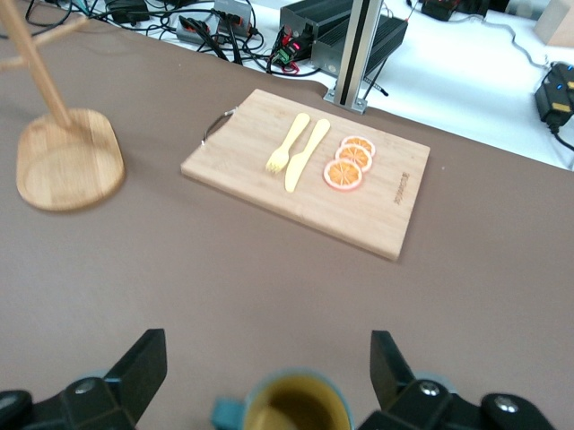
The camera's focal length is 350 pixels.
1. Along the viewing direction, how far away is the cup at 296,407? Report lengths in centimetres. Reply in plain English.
Measured from the camera, the cup at 296,407 is 26.9 centimeters away.
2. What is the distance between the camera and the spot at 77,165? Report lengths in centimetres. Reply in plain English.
The camera sees the spot at 77,165 at a depth of 49.8 centimeters.
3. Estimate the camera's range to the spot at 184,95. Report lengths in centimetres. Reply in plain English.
Along the camera's viewing axis, the spot at 184,95 is 63.9 centimeters out.
